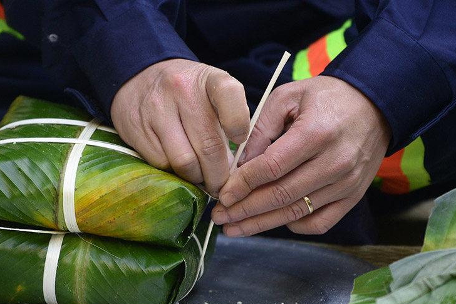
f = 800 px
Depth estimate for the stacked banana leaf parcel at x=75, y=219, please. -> 57.2 centimetres
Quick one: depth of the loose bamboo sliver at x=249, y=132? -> 58.1 centimetres
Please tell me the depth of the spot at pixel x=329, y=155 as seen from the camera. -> 58.4 centimetres
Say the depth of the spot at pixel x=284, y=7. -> 77.1 centimetres
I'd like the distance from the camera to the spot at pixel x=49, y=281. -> 58.5 centimetres
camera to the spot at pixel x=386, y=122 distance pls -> 60.8 centimetres
